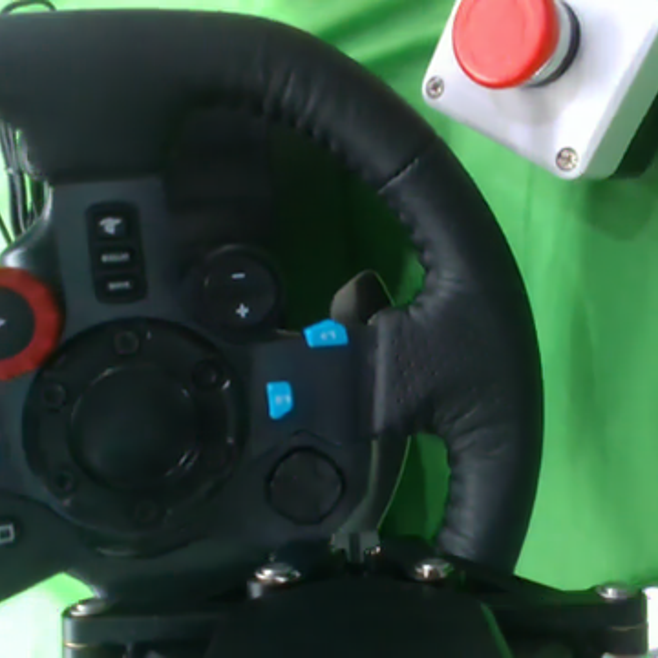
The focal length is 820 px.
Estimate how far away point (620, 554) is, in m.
0.35
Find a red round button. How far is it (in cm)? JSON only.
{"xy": [503, 28], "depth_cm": 24.9}
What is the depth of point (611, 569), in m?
0.35
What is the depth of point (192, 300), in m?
0.27
